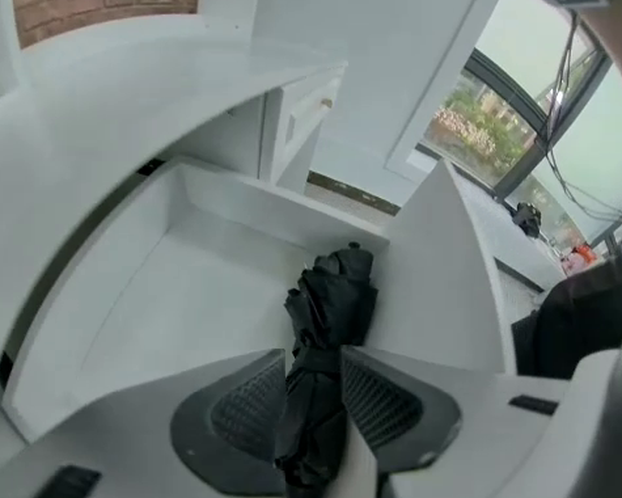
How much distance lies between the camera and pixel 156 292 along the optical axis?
190 millimetres

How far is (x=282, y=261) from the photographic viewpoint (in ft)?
0.82

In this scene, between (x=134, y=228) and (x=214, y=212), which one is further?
(x=214, y=212)

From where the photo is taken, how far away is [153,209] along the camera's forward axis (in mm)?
188

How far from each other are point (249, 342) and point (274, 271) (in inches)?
3.47

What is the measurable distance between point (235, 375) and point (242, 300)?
15.3 centimetres

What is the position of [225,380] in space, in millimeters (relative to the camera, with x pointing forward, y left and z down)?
(66, 33, 52)

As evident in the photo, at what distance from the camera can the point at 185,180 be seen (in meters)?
0.22

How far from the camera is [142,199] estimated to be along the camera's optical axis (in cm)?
16.6

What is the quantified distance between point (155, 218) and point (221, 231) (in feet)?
0.28

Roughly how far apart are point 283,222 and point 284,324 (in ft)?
0.41

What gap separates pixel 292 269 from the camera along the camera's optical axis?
0.821 feet

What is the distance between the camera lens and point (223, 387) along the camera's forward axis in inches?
2.43

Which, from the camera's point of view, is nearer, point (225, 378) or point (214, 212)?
point (225, 378)

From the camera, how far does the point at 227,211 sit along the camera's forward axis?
9.74 inches

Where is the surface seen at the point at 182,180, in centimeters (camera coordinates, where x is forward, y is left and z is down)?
(21.8, 16.4, -8.8)

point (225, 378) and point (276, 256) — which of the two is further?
point (276, 256)

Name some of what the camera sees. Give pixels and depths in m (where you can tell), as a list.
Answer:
- open white drawer (177, 304): 0.193 m
- folded black umbrella (331, 304)
